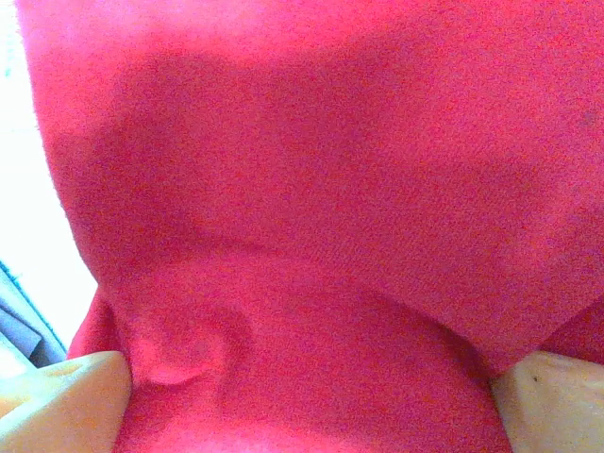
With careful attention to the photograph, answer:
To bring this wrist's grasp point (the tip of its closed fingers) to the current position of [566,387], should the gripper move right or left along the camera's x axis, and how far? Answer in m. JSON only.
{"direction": "right", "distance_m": 0.049}

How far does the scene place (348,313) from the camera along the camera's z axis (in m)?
0.095

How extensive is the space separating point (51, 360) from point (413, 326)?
0.182m

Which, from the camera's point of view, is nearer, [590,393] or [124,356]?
[590,393]

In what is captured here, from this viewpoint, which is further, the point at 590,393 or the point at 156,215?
the point at 156,215

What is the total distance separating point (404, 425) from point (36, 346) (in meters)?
0.186

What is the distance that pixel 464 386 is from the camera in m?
0.091

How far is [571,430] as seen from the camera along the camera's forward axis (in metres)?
0.067

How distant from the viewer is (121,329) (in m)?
0.097

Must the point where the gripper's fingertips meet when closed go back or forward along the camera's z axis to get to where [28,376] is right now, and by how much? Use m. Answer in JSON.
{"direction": "back", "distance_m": 0.017}

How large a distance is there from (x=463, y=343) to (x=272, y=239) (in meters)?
0.057

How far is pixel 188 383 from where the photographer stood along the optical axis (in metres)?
0.094

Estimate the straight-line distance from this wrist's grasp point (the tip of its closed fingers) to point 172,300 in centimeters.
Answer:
3.9

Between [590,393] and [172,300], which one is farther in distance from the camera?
[172,300]

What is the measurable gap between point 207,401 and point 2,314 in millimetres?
157

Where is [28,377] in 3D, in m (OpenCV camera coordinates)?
(-0.057, 0.031, 0.075)

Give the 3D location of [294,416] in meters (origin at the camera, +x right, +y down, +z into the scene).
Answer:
(-0.002, 0.045, 0.087)

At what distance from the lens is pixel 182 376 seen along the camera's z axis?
0.095 metres

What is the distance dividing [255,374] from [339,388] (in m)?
0.021

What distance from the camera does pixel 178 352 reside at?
0.096 m

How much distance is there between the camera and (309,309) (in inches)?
3.71

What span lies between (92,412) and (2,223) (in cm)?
14.8

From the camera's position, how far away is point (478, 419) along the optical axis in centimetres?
8.8

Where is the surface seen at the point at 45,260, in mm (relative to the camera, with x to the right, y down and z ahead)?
(-126, 17, 177)

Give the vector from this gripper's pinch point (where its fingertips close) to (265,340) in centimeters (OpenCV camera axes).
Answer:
(-1.1, -0.7, 0.0)
